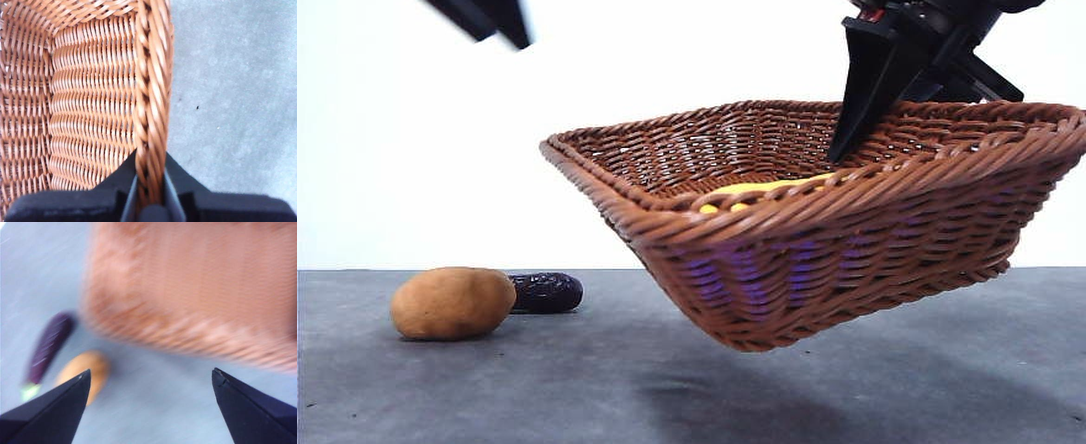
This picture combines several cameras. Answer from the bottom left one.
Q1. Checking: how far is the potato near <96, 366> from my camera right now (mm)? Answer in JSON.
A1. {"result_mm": 319}

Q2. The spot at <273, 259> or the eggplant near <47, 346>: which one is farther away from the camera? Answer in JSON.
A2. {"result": "eggplant near <47, 346>"}

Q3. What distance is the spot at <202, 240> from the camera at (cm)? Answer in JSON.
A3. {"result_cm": 27.9}

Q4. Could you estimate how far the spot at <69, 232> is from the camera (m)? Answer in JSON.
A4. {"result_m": 0.479}

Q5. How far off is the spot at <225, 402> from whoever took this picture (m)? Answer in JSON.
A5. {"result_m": 0.101}

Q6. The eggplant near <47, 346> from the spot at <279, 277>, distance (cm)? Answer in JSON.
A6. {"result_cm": 36.6}

